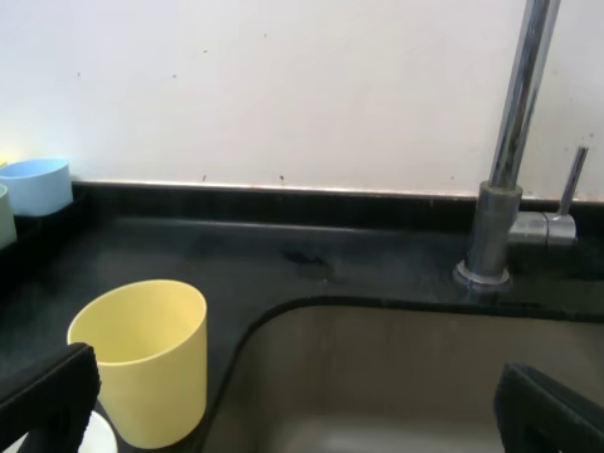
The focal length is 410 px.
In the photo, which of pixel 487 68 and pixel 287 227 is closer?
pixel 487 68

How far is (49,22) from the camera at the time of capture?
460 mm

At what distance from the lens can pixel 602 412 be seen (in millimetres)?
71

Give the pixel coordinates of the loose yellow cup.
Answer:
(141,359)

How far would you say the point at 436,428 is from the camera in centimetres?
43.3

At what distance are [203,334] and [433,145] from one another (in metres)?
0.34

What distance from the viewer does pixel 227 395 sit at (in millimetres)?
296

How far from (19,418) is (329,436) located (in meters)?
0.42

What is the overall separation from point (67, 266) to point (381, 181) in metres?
0.37

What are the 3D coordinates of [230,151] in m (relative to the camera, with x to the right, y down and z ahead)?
(-0.086, -0.091, 0.501)

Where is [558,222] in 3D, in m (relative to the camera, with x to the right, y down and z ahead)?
(0.235, -0.004, 0.379)

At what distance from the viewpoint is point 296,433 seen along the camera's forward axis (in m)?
0.42

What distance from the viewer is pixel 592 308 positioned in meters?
0.38

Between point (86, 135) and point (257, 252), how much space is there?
269 mm

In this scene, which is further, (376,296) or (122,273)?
(122,273)

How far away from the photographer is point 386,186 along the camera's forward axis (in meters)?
0.50

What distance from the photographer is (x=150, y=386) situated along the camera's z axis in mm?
219
